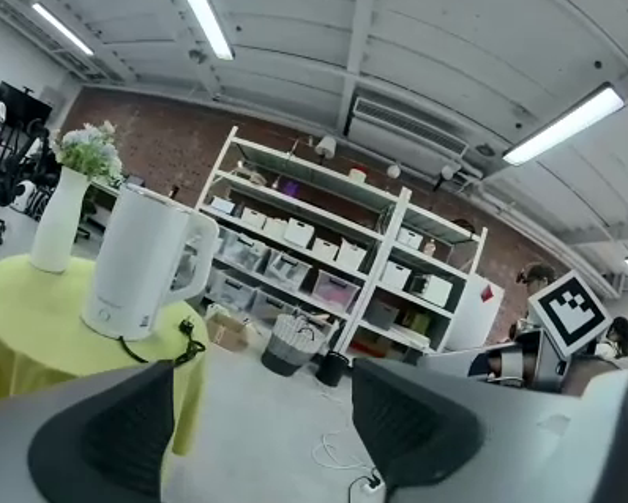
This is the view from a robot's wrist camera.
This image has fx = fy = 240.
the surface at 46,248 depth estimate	1 ft.
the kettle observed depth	1 ft.
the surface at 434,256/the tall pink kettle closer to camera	Not in view.
